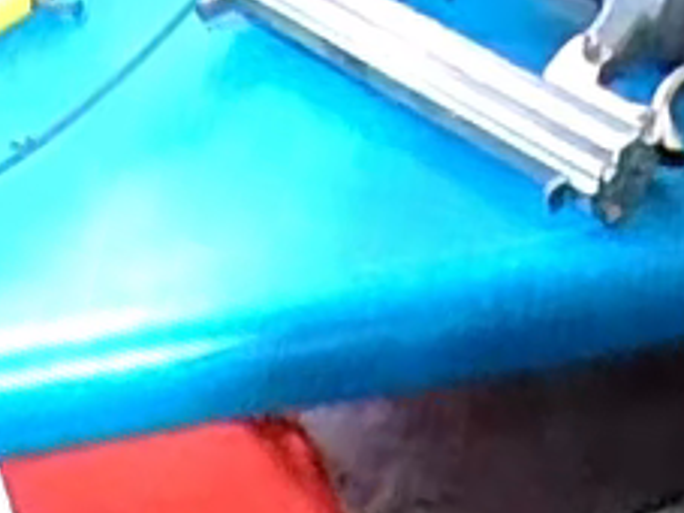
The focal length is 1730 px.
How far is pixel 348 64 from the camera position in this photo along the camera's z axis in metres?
0.696

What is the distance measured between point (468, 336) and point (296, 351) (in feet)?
0.199

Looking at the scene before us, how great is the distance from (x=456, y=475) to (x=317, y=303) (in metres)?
0.453

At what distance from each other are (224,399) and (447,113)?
143 millimetres

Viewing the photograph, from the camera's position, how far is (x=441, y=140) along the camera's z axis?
666mm

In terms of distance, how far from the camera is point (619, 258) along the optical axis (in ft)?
2.016

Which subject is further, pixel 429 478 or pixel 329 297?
pixel 429 478

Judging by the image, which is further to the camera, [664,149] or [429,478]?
[429,478]

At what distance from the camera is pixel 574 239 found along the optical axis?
617 mm

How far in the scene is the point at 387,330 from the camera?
60.9 centimetres

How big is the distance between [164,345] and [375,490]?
470 millimetres

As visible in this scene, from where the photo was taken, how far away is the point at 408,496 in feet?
3.439

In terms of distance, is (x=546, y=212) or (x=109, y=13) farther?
(x=109, y=13)

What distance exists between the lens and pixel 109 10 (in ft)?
2.548

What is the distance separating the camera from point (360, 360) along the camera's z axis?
61.1 cm

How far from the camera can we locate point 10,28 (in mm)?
768

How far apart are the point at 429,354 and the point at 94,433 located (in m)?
0.120

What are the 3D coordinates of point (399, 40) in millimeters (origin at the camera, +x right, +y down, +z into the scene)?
(23, -85, 683)

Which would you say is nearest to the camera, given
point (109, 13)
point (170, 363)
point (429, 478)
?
point (170, 363)

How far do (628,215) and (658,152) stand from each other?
0.025 meters

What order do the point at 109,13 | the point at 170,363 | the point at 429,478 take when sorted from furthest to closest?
the point at 429,478 → the point at 109,13 → the point at 170,363

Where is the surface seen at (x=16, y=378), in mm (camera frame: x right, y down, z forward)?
(-112, 42, 598)

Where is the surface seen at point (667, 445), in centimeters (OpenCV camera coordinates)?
(19.3, 11.1, 103.1)
